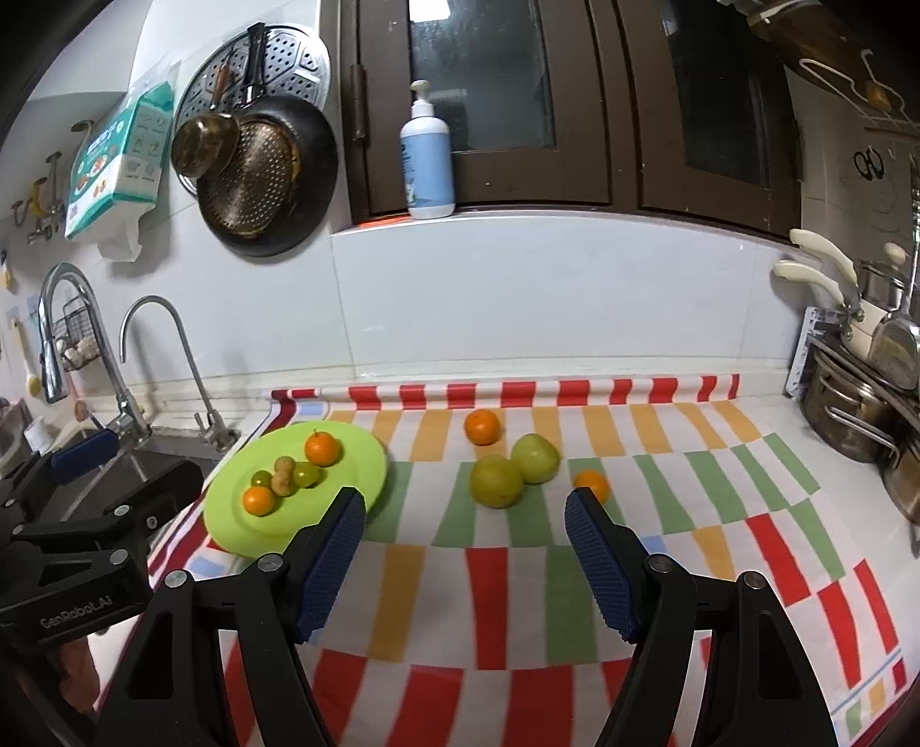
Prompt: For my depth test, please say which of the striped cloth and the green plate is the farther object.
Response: green plate

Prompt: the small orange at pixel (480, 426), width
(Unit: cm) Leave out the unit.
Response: 4.2

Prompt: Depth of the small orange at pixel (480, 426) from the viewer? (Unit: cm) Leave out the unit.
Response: 39.7

